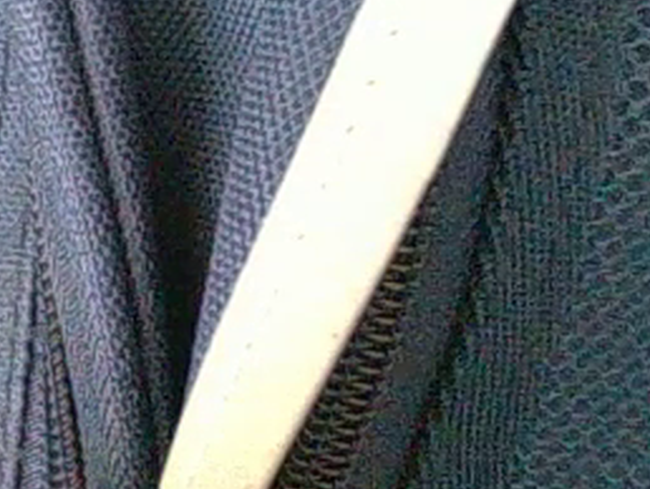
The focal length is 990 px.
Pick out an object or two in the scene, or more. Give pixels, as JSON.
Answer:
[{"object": "white strip", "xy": [421, 76]}]

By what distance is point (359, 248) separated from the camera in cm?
6.8

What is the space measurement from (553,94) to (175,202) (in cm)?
3.9

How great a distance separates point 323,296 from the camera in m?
0.068

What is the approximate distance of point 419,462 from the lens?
0.351 ft

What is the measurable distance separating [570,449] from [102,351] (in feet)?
0.165

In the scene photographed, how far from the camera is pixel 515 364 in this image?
108 millimetres

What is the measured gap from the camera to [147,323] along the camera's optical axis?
3.77 inches

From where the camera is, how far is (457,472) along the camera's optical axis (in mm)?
108

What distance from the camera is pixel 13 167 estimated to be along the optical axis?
105 mm

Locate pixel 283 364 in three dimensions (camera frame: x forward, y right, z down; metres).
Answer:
(0.069, -0.003, 0.008)

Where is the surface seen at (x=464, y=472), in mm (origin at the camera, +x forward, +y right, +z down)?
(109, 14, 24)

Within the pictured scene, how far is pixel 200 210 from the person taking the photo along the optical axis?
0.335 ft
